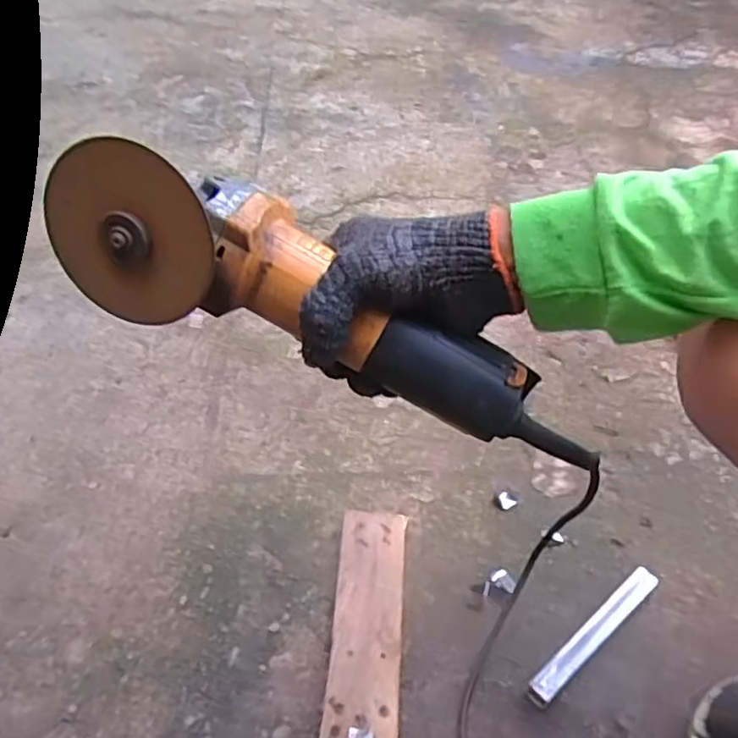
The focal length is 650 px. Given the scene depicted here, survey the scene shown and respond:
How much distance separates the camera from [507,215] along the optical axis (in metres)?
0.342

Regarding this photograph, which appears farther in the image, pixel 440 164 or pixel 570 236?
pixel 440 164

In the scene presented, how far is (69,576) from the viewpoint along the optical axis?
622mm

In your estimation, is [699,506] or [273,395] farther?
[273,395]

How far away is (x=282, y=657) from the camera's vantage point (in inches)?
22.66

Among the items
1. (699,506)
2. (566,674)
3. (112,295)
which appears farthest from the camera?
(699,506)

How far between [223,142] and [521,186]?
55.8cm

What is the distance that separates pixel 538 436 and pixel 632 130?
112.9cm

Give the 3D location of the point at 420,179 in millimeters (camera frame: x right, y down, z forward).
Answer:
(91, -335, 1148)

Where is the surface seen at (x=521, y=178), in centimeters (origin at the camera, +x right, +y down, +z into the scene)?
(27.3, -34.1, 116.0)

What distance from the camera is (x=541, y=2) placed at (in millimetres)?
1817

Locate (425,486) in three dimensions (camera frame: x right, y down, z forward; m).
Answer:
(0.061, 0.128, 0.707)

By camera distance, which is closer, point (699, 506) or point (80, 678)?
point (80, 678)

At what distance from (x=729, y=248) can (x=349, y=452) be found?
497 mm

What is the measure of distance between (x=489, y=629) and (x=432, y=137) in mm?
961

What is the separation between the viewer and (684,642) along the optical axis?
0.591m

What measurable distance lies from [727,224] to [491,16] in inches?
66.40

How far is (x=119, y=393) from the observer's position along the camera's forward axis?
0.787m

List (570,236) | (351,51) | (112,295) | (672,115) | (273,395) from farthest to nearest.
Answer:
(351,51), (672,115), (273,395), (112,295), (570,236)

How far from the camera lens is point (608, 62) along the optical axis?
155.3 centimetres

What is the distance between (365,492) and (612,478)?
0.274m

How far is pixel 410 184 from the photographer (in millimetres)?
1140

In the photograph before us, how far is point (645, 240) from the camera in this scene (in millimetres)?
318
